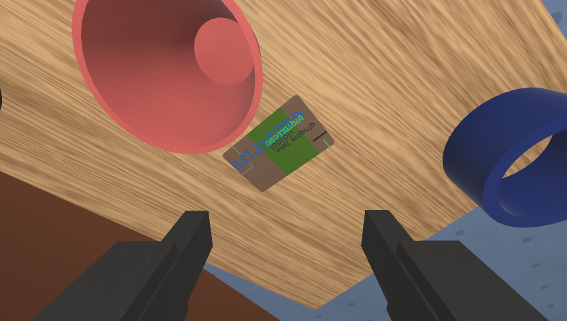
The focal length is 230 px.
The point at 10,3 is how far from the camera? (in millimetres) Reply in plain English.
From the viewpoint of this photo, the point at 10,3 is 149 mm away.
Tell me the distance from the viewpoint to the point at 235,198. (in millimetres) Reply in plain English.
The estimated depth of the point at 235,198 from the camera is 229 mm.
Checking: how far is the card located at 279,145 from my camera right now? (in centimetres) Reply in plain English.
The range from the camera to the card located at 279,145 is 19.7 cm.
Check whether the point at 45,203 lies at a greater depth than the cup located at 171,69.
Yes
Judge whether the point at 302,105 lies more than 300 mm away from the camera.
No
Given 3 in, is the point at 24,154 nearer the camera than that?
No
